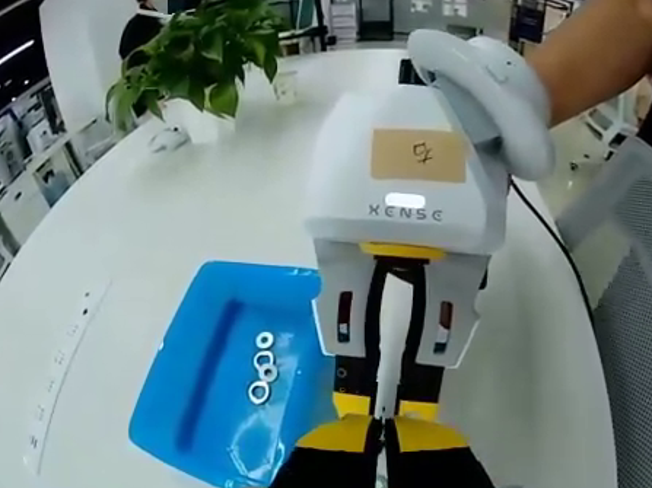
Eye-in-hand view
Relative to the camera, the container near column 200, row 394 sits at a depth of 22.1 centimeters.
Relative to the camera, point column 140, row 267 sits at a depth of 35.7 centimeters.
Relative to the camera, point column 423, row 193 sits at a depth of 7.5 centimeters.
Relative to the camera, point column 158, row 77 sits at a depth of 46.8 centimeters.
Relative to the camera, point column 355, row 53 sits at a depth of 134.2 centimeters.
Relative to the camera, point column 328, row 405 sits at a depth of 20.5 centimeters.
